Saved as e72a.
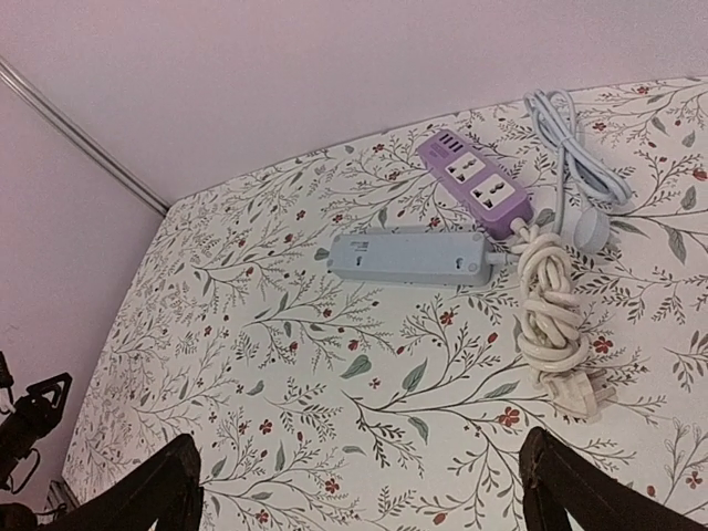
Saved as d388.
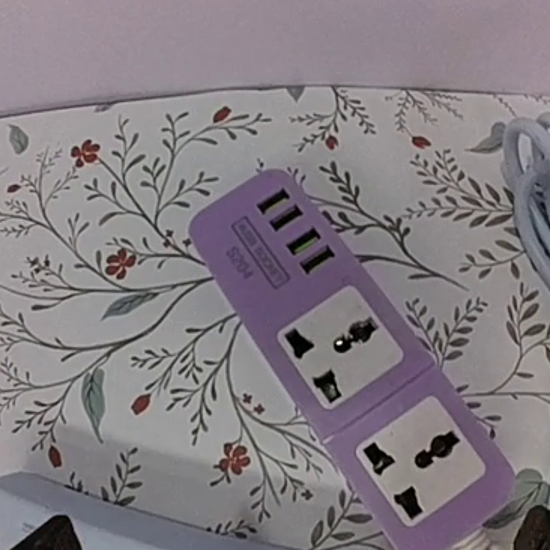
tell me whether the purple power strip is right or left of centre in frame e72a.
right
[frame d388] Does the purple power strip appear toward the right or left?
right
